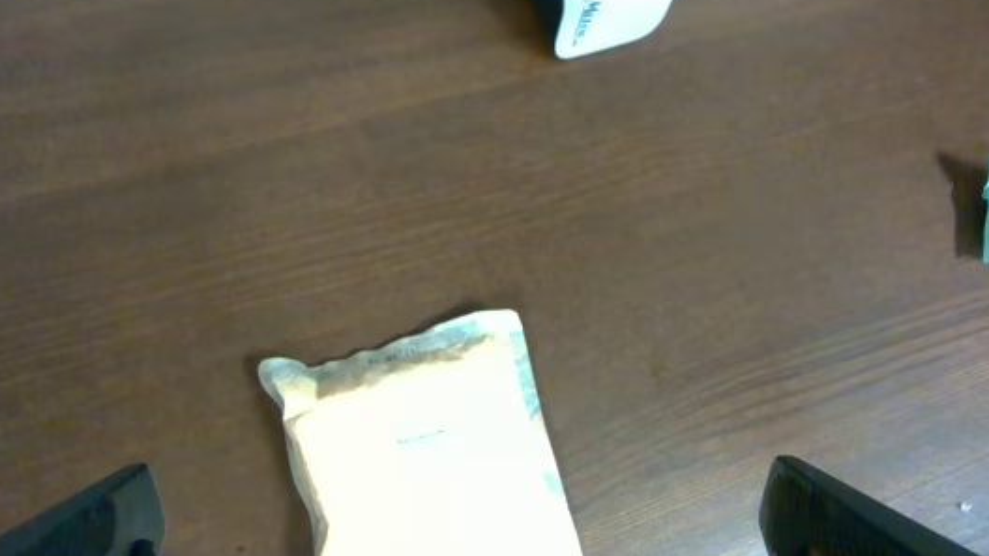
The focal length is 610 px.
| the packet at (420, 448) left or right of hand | left |
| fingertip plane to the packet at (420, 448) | 0.182 m |
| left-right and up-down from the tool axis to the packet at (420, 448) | left: 0.024 m, down: 0.153 m |
